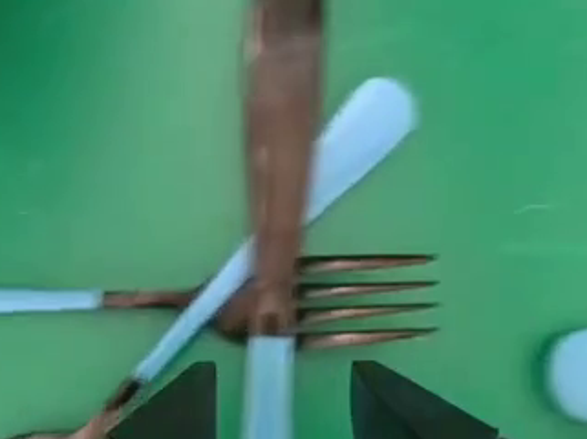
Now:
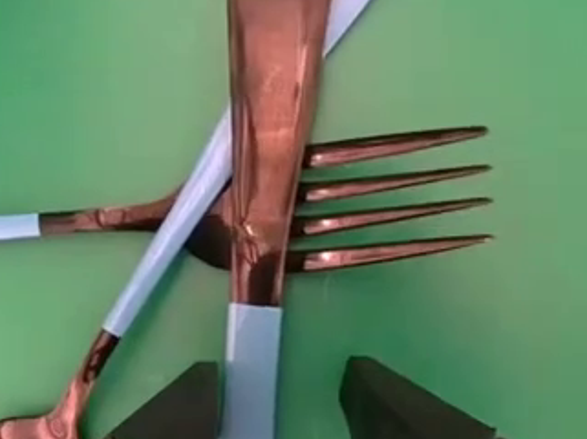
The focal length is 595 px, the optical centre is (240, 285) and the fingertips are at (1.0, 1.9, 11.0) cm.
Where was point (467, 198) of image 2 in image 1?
[419, 303]
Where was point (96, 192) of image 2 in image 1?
[138, 279]
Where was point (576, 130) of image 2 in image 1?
[491, 267]
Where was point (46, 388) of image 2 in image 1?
[73, 419]
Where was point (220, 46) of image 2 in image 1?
[237, 173]
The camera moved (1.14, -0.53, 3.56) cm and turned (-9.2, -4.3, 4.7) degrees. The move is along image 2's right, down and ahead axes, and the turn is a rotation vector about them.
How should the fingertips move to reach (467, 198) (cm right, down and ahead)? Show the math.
Match in image 1: (419, 303)
Lens distortion: small
Without the rotation = (419, 303) rotated by (9.2, 4.3, -4.7) degrees = (468, 189)
Parallax in y = 189 − 198 = -9 px, too small to triangulate
Depth by eye ≈ 10.0 cm
Right of the camera = (x − centre x) × depth ÷ focal length = (467 − 240) × 10.0 ÷ 595 = 3.8 cm
Down from the camera = (y − centre y) × depth ÷ focal length = (198 − 285) × 10.0 ÷ 595 = -1.5 cm
From the fingertips = (right, down, depth) − fingertips = (3.8, -1.5, 10.0) − (1.0, 1.9, 11.0) = (2.8, -3.4, -1.0) cm
Between the fingers? no
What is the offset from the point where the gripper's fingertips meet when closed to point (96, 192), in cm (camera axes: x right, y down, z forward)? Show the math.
Match in image 1: (138, 279)
Lens distortion: small
Without the rotation = (138, 279) rotated by (9.2, 4.3, -4.7) degrees = (178, 190)
Parallax in x = 178 − 96 = 82 px
Pixels from centre = 178 − 240 = -62 px
Depth = (focal length × move right − pixels from centre × move ahead) ÷ parallax = (595 × 1.14 − (-62) × 3.56) ÷ 82 = (678.3 − (-220.72)) ÷ 82 = 899.02 ÷ 82 = 11.0 cm
Right of the camera = (x − centre x) × depth ÷ focal length = (96 − 240) × 11.0 ÷ 595 = -2.7 cm
Down from the camera = (y − centre y) × depth ÷ focal length = (192 − 285) × 11.0 ÷ 595 = -1.7 cm
From the fingertips = (right, down, depth) − fingertips = (-2.7, -1.7, 11.0) − (1.0, 1.9, 11.0) = (-3.7, -3.6, 0.0) cm
Between the fingers? no
